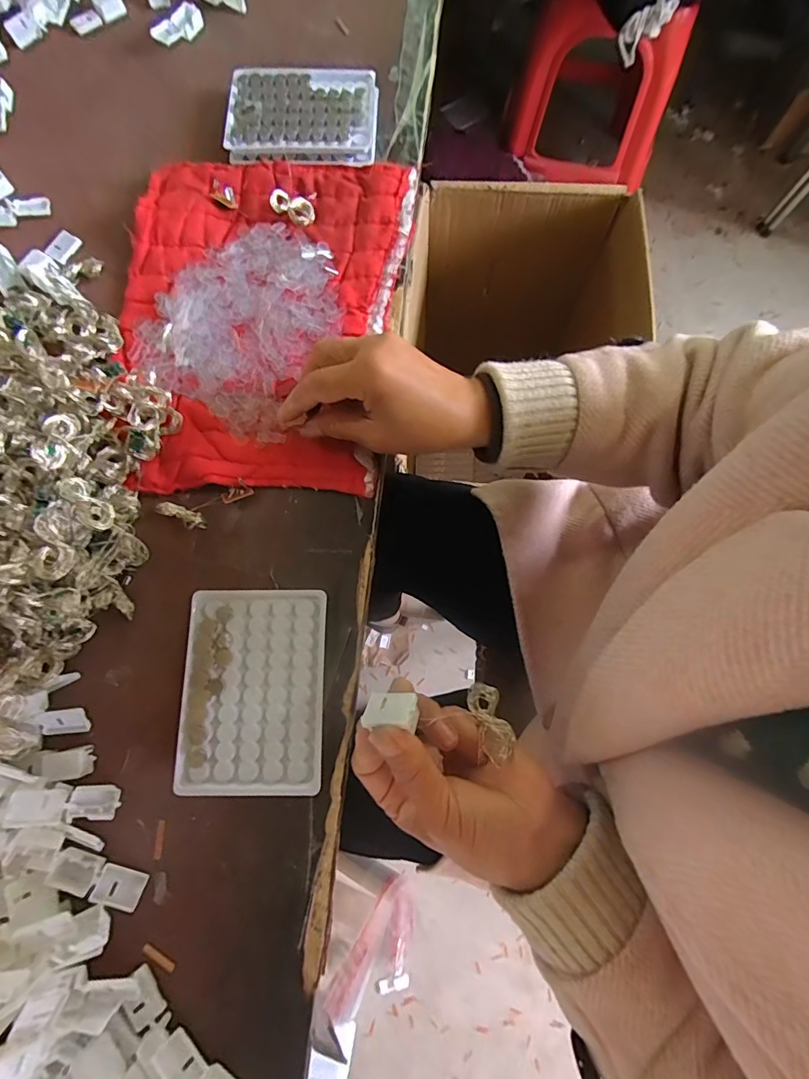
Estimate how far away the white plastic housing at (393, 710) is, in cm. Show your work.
Endpoints: (360, 718), (419, 718)
Physical span ≈ 3.1 cm
Apparent span = 419 - 360 = 59 px
Focal length ≈ 460 px
Depth = focal length · physical span / apparent span = 460 · 3.1 / 59 = 24.2 cm
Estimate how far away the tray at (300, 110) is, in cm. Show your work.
Endpoints: (225, 115), (377, 119)
Physical span ≈ 13.9 cm
Apparent span = √((377 - 225)² + (119 - 115)²) = 152 px
Depth = focal length · physical span / apparent span = 460 · 13.9 / 152 = 42.1 cm
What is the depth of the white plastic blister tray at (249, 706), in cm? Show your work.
Endpoints: (249, 590), (249, 797)
Physical span ≈ 14.0 cm
Apparent span = 797 - 590 = 207 px
Depth = focal length · physical span / apparent span = 460 · 14.0 / 207 = 31.1 cm
